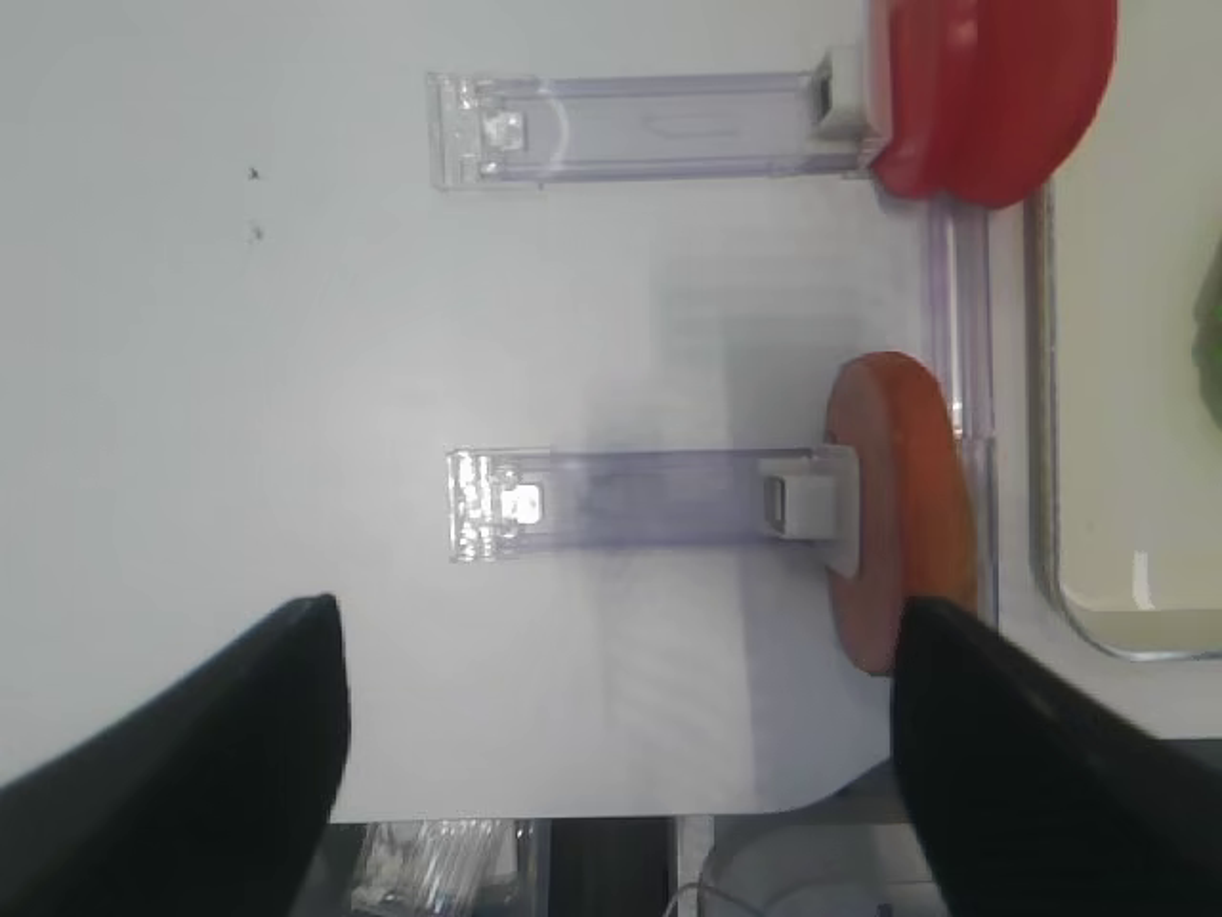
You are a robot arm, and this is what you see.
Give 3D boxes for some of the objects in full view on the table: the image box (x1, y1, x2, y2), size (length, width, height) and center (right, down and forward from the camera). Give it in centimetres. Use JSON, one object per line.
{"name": "clear plastic rail", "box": [428, 48, 869, 189], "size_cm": [14.2, 3.7, 4.2], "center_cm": [1.0, -11.3, 29.7]}
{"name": "clear plastic rail", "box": [449, 445, 859, 573], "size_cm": [12.7, 3.7, 5.3], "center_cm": [0.8, 1.5, 29.9]}

